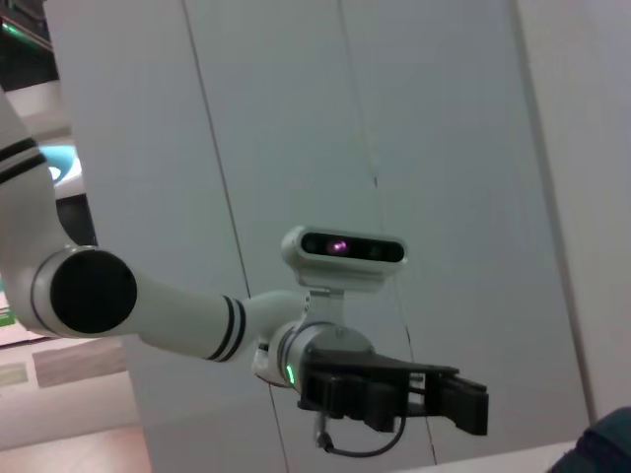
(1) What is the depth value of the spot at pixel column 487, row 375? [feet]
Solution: 4.2 ft
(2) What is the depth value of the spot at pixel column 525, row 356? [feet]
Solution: 4.2 ft
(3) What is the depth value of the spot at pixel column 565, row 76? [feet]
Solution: 3.5 ft
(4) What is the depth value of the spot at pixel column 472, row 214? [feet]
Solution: 4.2 ft
